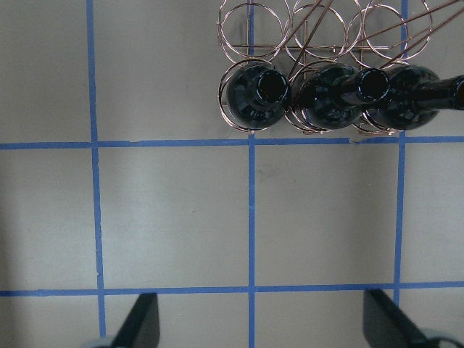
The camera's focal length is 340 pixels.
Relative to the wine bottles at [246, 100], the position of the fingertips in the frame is lower.
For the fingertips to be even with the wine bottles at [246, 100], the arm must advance 188 mm.
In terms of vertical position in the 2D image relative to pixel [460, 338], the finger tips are further up.
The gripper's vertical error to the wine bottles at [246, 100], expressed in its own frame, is 116 mm up.
